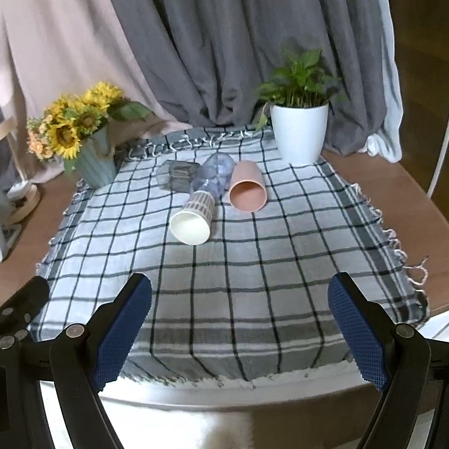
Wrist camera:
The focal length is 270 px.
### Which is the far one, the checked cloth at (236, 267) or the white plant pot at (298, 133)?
the white plant pot

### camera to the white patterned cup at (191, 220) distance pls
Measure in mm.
454 mm

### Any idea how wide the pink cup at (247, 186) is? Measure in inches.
2.8 in

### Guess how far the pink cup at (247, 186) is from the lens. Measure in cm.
53.4 cm

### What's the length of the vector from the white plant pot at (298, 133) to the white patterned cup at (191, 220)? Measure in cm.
31.5 cm

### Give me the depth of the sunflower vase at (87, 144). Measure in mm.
582 mm

